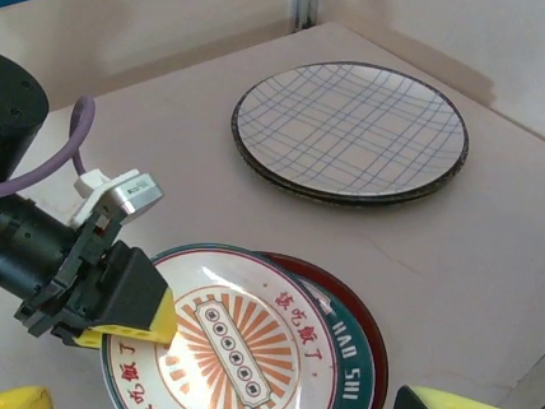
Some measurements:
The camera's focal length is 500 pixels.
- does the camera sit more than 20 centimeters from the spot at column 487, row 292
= Yes
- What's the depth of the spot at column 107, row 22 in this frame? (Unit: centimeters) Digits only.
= 70.9
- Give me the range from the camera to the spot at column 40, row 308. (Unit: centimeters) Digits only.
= 28.7
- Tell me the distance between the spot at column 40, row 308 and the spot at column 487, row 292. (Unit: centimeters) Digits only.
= 39.0
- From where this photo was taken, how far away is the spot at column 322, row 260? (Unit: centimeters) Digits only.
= 49.8
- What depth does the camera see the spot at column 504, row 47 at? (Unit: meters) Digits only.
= 0.661
